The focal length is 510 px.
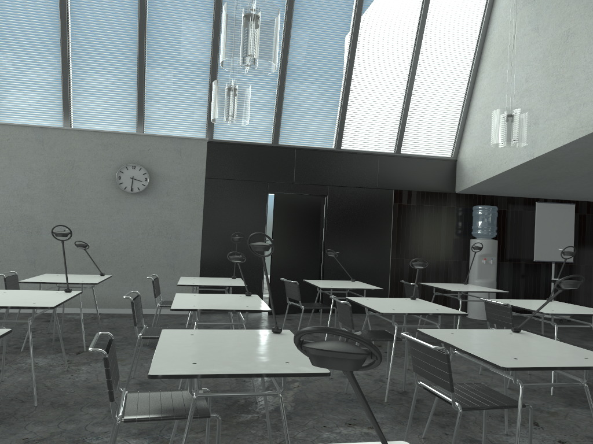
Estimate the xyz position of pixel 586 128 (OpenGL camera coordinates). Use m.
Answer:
(3.19, 1.03, -5.64)

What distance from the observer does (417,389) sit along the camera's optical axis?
280 cm

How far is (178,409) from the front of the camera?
226 centimetres

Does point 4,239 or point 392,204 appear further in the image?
point 392,204

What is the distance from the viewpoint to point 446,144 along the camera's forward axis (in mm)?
8299

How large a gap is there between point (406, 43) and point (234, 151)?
3046 millimetres

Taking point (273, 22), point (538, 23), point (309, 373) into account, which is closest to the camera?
point (309, 373)

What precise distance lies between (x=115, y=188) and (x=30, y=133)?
131cm

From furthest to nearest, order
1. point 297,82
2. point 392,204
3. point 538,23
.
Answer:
1. point 392,204
2. point 297,82
3. point 538,23

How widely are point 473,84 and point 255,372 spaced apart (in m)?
7.26

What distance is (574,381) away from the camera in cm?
453

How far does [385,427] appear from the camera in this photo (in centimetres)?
327

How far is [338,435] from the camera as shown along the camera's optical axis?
3.11 metres

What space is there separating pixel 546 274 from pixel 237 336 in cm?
753

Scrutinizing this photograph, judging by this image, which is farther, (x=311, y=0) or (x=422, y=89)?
(x=422, y=89)

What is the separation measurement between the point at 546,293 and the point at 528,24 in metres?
4.41

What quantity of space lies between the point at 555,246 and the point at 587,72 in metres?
3.41

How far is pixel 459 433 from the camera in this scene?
3.21 meters

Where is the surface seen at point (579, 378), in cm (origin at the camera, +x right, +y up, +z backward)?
(137, -76, -249)

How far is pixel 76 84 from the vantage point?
708cm

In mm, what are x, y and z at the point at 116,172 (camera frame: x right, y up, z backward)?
(-2501, 689, -7142)

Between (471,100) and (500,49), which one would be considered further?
(471,100)

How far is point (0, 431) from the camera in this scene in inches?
116
